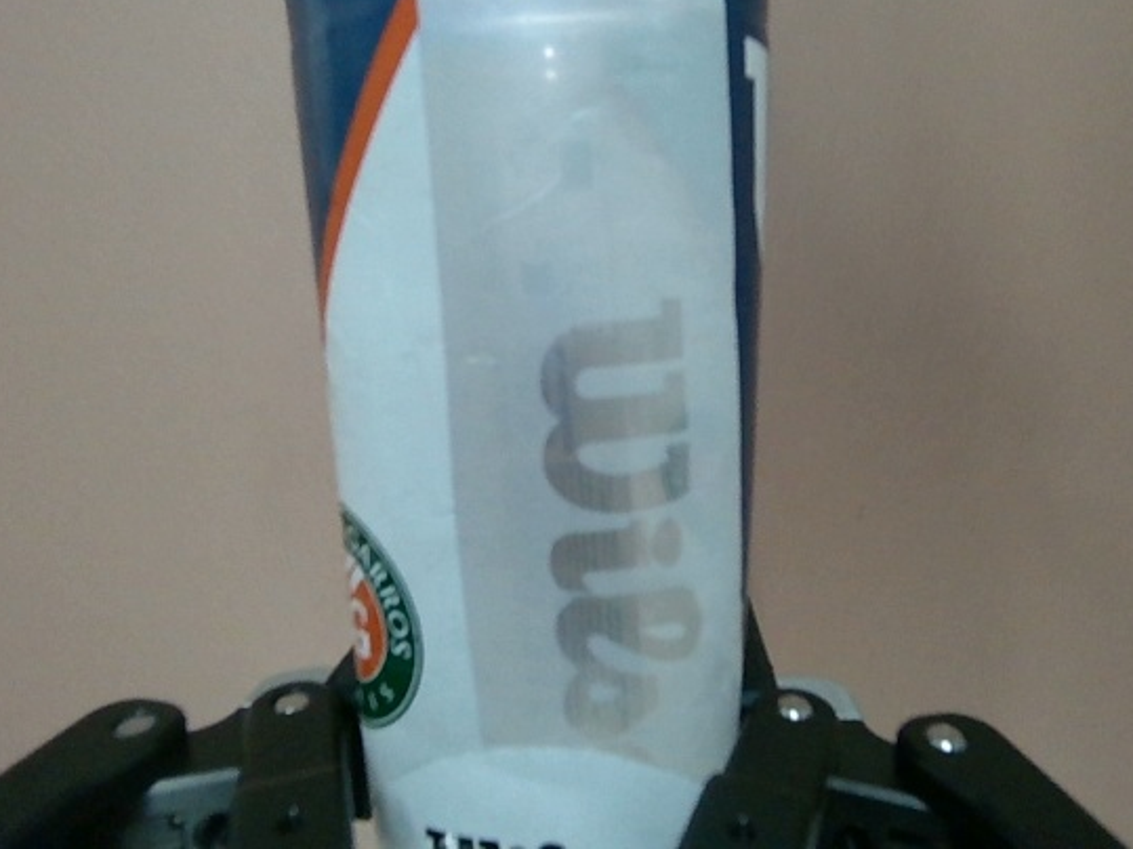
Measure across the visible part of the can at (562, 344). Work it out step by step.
Actual span ≈ 5.5 cm
Endpoints: (324, 344), (753, 344)
Span in the image = 753 − 324 = 429 px
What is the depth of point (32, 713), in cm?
25.3
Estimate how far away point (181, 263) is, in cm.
27.8
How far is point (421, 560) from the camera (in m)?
0.099
